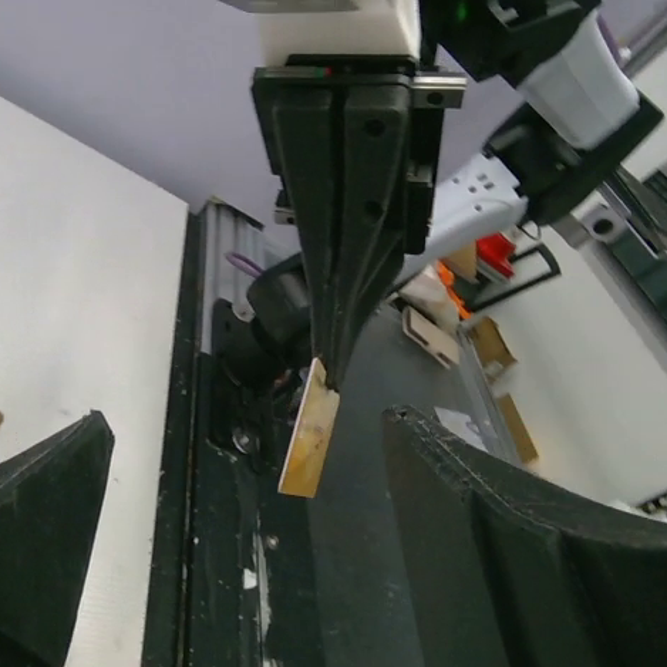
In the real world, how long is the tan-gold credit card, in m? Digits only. 0.050
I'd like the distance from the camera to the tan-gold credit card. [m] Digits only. 0.239
